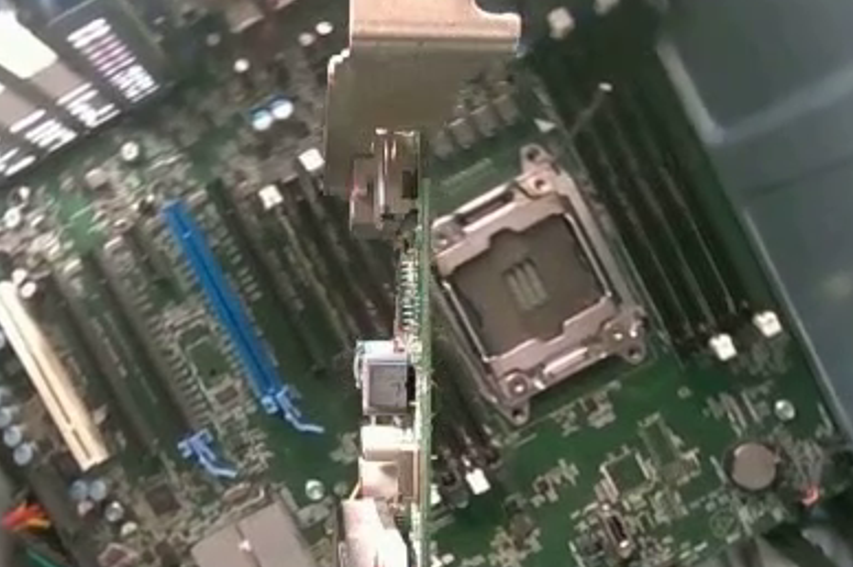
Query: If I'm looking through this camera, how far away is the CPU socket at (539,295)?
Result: I'd estimate 14.4 in.
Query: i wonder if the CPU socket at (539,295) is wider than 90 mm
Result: No.
